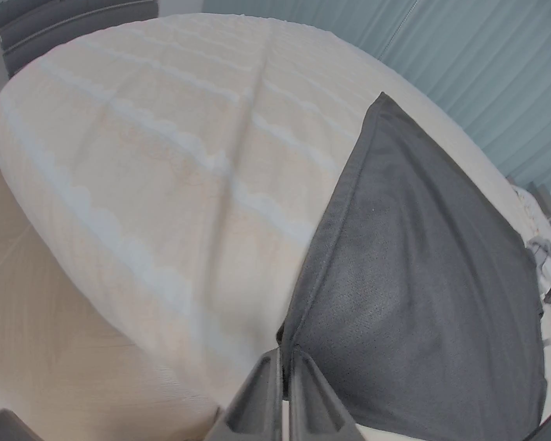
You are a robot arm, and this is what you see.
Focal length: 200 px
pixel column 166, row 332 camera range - 8 centimetres
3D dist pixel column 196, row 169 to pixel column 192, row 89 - 11 centimetres
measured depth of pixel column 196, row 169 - 12 centimetres
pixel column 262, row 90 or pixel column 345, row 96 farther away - Pixel column 345, row 96
